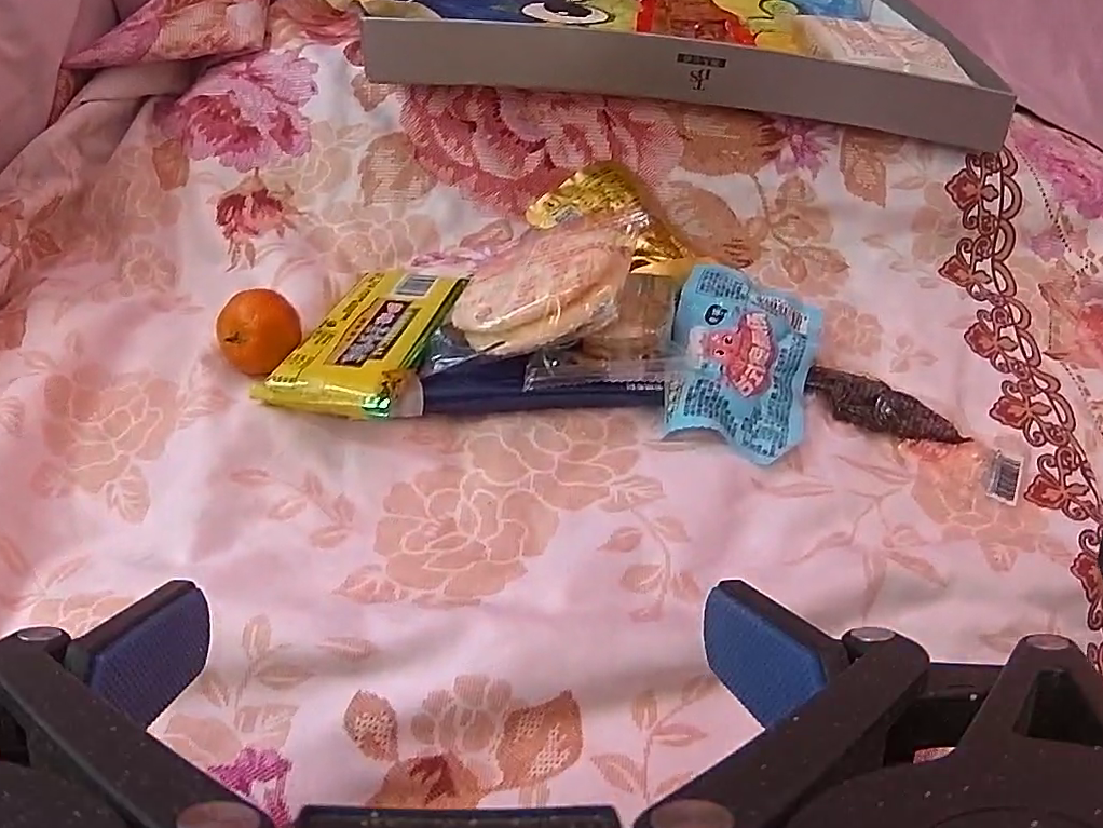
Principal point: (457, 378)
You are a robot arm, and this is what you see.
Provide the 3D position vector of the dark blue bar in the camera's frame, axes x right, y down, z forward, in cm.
(3.1, 0.0, 31.8)

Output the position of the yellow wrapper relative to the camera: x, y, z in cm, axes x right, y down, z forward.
(-3.5, -1.9, 31.6)

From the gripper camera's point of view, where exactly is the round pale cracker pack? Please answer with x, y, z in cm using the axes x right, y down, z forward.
(3.2, -4.1, 30.4)

